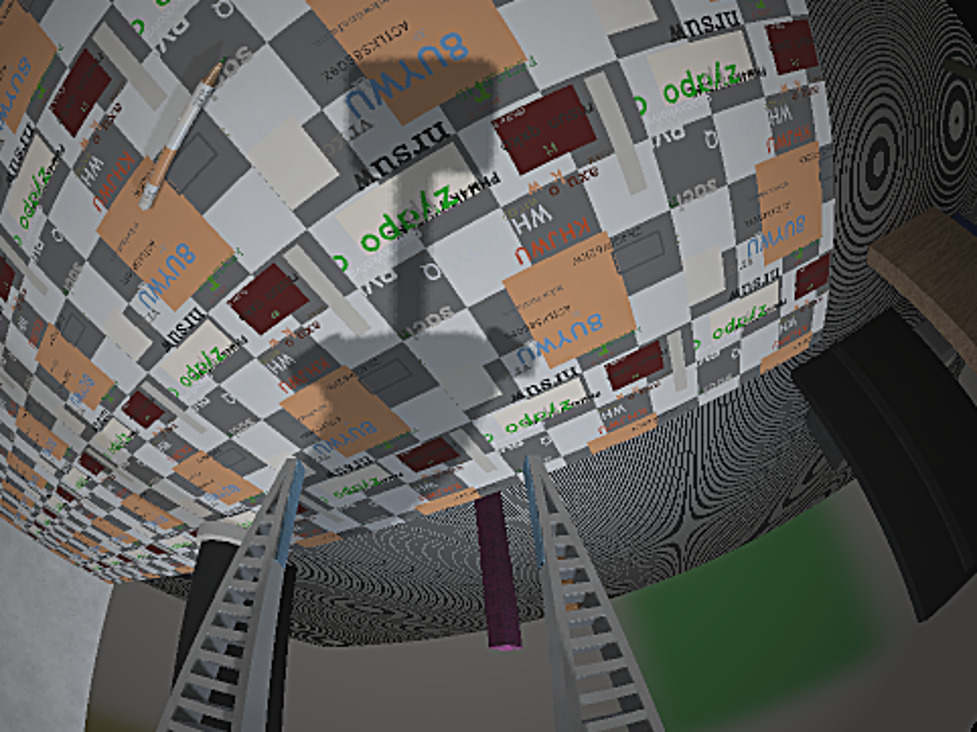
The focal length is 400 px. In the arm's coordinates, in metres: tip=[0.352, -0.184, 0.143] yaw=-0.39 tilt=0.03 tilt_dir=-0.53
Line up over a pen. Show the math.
Pen: at (179, 134)
Spot straight below the gripper: (412, 300)
Offset right in the picture ≈ -0.098 m
Offset up in the picture ≈ 0.105 m
Picture right, in the arm's axes = (cos(yaw), sin(yaw)) = (cos(-0.39), sin(-0.39)) = (0.925, -0.380)
Picture up, in the arm's axes = (-sin(yaw), cos(yaw)) = (0.380, 0.925)
Move = offset right × picture right + offset up × picture up = -0.098 × (0.925, -0.380) + 0.105 × (0.380, 0.925) = (-0.051, 0.134) m
New position = tip + move = (0.352, -0.184) + (-0.051, 0.134) = (0.301, -0.050) m
Distance to move = √((-0.051)² + 0.134²) = 0.143 m
Already lined up (within 0.02 m)? 0.143 ≥ 0.02, so no
